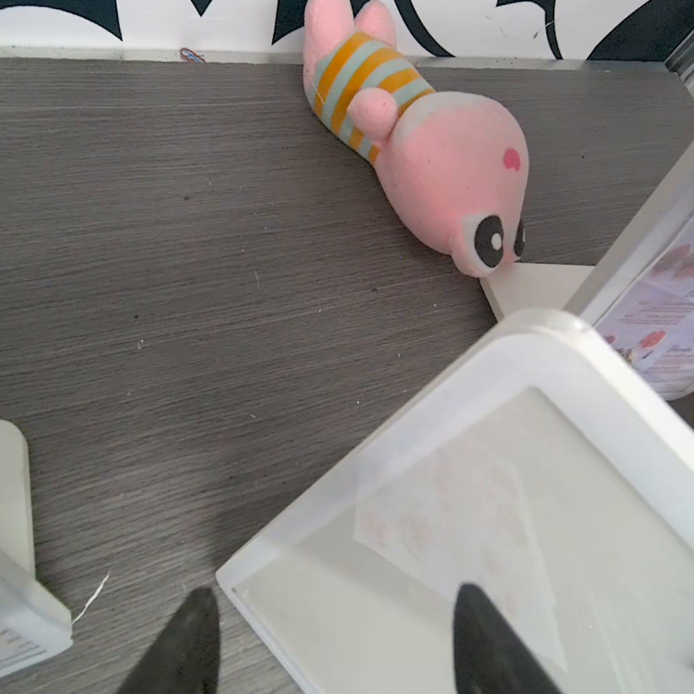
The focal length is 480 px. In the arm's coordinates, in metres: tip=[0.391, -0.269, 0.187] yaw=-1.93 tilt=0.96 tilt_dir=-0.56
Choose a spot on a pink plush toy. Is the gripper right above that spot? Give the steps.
Pink plush toy: pixel (445, 150)
Spot straight below the gripper: (243, 606)
Offset right in the image ~ 0.098 m
Offset up in the image ~ 0.232 m
Image right, in the arm's axes = (cos(yaw), sin(yaw)) = (cos(-1.93), sin(-1.93)) = (-0.352, -0.936)
Image up, in the arm's axes = (-sin(yaw), cos(yaw)) = (0.936, -0.352)
Move = offset right * image right + offset up * image up = 0.098 * (-0.352, -0.936) + 0.232 * (0.936, -0.352) = (0.183, -0.173) m
New position = tip + move = (0.391, -0.269) + (0.183, -0.173) = (0.574, -0.442) m
Length of the move = sqrt(0.183**2 + (-0.173)**2) = 0.252 m
Lined up (within 0.02 m)? 0.252 >= 0.02, so no
